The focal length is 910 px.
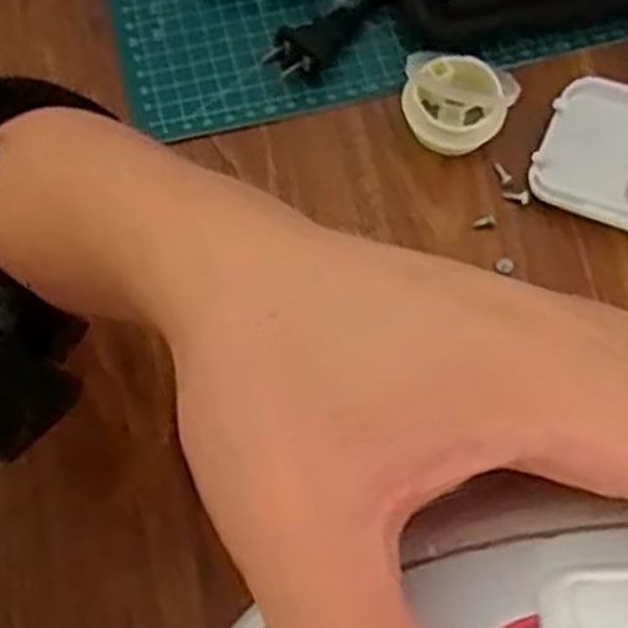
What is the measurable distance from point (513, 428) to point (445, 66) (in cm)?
29.7

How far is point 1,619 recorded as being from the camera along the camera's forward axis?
0.362m

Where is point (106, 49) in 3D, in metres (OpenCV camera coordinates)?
(-0.102, -0.131, 0.449)

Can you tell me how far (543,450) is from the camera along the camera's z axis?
0.154m

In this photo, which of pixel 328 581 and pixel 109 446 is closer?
pixel 328 581

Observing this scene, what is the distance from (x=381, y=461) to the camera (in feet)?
0.515

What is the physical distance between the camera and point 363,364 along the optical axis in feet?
0.532

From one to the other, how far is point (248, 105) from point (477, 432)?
307 mm

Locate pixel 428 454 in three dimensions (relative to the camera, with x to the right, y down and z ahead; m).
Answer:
(0.020, 0.024, 0.157)

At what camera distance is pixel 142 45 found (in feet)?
1.457

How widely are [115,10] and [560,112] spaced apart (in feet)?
0.739

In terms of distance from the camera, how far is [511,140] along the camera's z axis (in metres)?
0.418

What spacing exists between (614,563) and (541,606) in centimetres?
1.5

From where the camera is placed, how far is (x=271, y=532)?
152 millimetres

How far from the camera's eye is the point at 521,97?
420 millimetres

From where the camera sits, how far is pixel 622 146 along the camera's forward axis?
416mm

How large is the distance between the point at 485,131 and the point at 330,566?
0.303 metres

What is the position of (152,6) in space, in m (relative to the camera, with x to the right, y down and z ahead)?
(-0.081, -0.154, 0.452)

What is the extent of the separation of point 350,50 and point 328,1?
0.033 meters
